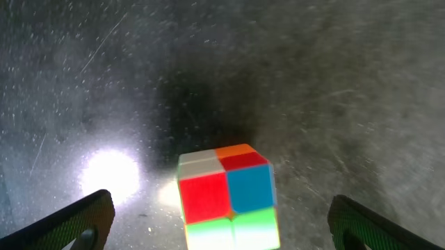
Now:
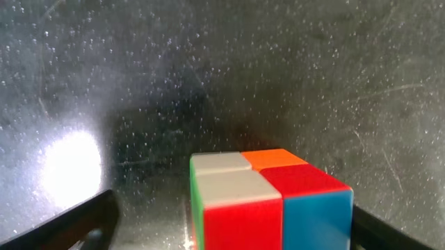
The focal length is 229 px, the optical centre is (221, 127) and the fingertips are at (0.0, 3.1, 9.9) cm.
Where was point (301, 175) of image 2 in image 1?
[243, 158]
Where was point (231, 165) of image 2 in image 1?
[205, 157]
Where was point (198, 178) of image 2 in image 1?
[182, 166]
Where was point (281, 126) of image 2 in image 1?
[244, 129]
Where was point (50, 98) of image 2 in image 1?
[87, 121]
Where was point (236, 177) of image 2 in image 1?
[204, 163]
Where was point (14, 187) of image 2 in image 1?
[68, 180]
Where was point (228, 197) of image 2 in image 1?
[195, 172]
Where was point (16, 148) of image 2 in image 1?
[68, 155]
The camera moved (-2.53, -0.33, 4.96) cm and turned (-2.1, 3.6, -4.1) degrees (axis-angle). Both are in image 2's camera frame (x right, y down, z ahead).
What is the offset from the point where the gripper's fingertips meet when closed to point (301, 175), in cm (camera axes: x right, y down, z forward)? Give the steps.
Match in image 1: (243, 158)
Lens distortion: small
Without the rotation = (243, 158) rotated by (2.1, -3.6, 4.1) degrees = (227, 150)
Disparity in x = 227 - 301 = -74 px
Pixels from centre = 227 - 221 = 6 px
Depth = (focal length * move right - pixels from centre * move ahead) / disparity = (229 * (-2.53) - 6 * 4.96) / (-74) = (-579.37 - 29.76) / (-74) = -609.13 / (-74) = 8.2 cm
Right of the camera = (x - centre x) * depth / focal length = (301 - 221) * 8.2 / 229 = 2.9 cm
Down from the camera = (y - centre y) * depth / focal length = (175 - 127) * 8.2 / 229 = 1.7 cm
Offset = (right, down, depth) - fingertips = (2.9, 1.7, 8.2) - (0.0, 3.1, 9.9) = (2.9, -1.4, -1.7) cm
Between the fingers? no
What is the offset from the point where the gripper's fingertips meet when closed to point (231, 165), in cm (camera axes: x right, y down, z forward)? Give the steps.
Match in image 1: (205, 157)
Lens distortion: small
Without the rotation = (205, 157) rotated by (2.1, -3.6, 4.1) degrees = (189, 147)
Disparity in x = 189 - 231 = -42 px
Pixels from centre = 189 - 221 = -32 px
Depth = (focal length * move right - pixels from centre * move ahead) / disparity = (229 * (-2.53) - (-32) * 4.96) / (-42) = (-579.37 - (-158.72)) / (-42) = -420.65 / (-42) = 10.0 cm
Right of the camera = (x - centre x) * depth / focal length = (231 - 221) * 10.0 / 229 = 0.4 cm
Down from the camera = (y - centre y) * depth / focal length = (165 - 127) * 10.0 / 229 = 1.7 cm
Offset = (right, down, depth) - fingertips = (0.4, 1.7, 10.0) - (0.0, 3.1, 9.9) = (0.4, -1.4, 0.1) cm
Between the fingers? maybe
